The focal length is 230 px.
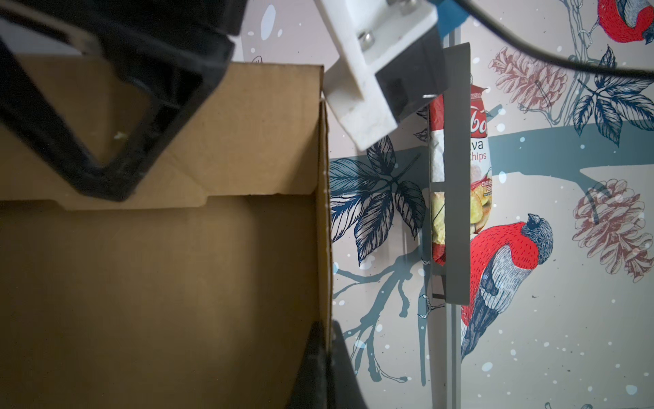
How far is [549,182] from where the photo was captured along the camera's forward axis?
0.52 meters

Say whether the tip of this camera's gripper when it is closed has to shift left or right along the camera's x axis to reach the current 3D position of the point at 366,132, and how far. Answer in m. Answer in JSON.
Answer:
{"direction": "right", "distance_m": 0.018}

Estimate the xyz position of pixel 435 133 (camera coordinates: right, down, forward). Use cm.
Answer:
(17.2, -9.9, 36.2)

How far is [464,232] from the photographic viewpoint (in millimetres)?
370

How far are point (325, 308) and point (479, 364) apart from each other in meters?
0.71

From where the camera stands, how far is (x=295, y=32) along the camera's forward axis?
1.618 feet

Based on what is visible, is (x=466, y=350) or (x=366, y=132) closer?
(x=366, y=132)

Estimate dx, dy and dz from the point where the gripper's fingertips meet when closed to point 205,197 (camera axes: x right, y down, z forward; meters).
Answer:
(-0.056, -0.052, 0.015)

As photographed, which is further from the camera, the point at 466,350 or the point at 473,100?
the point at 466,350

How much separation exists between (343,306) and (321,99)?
0.57m

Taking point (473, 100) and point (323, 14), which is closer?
point (323, 14)

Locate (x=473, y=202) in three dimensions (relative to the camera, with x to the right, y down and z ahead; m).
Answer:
(0.266, 0.002, 0.416)

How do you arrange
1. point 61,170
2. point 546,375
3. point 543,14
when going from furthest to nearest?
point 546,375, point 543,14, point 61,170

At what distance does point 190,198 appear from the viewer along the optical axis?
0.353 ft

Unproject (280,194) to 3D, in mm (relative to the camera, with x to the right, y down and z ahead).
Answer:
(-24, -3, 122)

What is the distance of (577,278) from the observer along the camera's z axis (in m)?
0.54

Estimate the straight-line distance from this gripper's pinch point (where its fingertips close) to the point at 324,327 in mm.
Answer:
9

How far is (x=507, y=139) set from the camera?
20.19 inches

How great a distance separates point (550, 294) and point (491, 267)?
0.15 metres

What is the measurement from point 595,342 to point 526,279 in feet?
0.73

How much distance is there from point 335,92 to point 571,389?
90.6 centimetres

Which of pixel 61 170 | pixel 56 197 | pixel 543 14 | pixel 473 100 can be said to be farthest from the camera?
pixel 543 14

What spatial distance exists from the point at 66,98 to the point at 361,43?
0.386ft

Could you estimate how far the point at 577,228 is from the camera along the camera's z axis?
1.734 feet

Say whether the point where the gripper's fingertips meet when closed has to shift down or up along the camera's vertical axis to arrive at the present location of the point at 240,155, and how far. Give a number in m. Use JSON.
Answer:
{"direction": "up", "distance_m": 0.069}

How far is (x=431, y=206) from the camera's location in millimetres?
386

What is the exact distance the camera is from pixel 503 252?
1.795 ft
